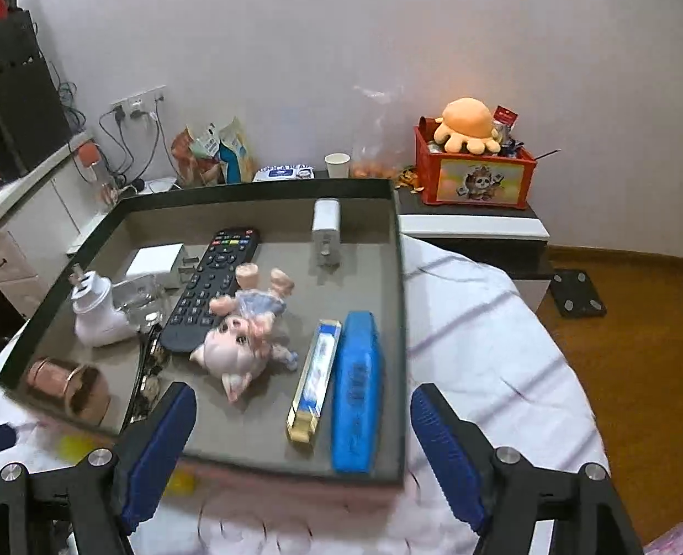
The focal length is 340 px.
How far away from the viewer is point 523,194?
87.7 centimetres

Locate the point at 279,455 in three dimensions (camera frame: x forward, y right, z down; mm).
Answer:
(174, -33, 102)

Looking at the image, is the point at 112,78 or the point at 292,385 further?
the point at 112,78

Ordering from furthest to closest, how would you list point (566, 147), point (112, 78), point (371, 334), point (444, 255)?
1. point (566, 147)
2. point (112, 78)
3. point (444, 255)
4. point (371, 334)

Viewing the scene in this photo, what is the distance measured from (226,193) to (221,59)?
32.85 inches

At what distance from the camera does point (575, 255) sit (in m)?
1.297

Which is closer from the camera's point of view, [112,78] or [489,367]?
[489,367]

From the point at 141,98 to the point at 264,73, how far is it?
43.1 centimetres

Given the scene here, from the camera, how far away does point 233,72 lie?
868 mm

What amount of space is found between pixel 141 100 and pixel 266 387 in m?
1.138

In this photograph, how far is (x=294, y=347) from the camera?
22.9 cm

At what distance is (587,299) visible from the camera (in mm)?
1145

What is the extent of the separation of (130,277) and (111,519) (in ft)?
0.864

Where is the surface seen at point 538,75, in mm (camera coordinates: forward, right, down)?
(817, 647, -647)

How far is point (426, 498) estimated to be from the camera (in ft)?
0.500

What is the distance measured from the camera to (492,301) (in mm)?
250

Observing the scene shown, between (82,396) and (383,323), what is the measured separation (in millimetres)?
217

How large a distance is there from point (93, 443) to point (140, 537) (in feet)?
0.221

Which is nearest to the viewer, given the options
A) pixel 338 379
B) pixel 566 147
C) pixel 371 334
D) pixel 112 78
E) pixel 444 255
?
pixel 338 379

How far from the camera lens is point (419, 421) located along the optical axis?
0.105m

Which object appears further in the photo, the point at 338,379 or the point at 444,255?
the point at 444,255

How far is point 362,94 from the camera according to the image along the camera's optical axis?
825 mm

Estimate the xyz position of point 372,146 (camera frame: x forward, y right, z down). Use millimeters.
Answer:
(940, 96, -382)
